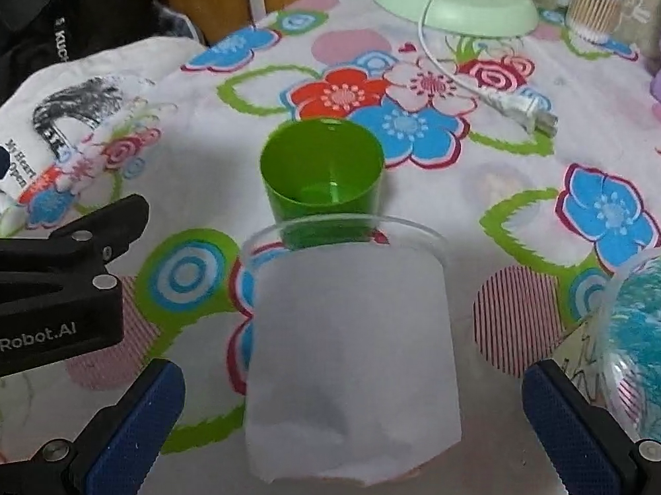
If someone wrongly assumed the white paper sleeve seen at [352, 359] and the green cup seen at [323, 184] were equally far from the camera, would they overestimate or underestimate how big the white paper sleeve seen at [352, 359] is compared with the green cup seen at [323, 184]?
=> overestimate
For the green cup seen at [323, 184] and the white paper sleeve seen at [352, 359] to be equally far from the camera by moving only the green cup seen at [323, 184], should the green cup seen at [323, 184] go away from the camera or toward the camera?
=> toward the camera
